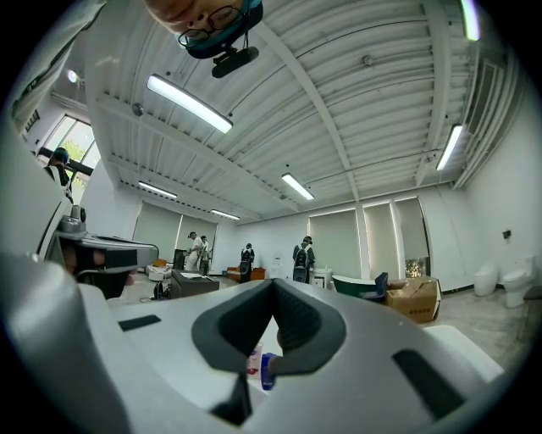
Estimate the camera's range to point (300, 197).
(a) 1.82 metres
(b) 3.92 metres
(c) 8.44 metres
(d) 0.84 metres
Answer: b
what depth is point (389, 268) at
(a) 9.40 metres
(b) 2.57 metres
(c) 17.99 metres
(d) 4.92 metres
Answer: b
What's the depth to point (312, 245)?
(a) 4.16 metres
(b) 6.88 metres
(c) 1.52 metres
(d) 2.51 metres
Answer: a
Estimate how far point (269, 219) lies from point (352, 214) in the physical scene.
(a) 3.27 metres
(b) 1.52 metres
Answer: a
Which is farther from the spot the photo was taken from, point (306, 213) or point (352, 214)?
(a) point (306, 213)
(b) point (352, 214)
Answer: a
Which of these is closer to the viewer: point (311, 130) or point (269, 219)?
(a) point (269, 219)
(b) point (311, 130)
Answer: b
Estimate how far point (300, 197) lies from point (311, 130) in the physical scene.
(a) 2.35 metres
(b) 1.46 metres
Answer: a
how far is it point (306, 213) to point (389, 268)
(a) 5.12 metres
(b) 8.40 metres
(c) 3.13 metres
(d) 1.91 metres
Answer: c
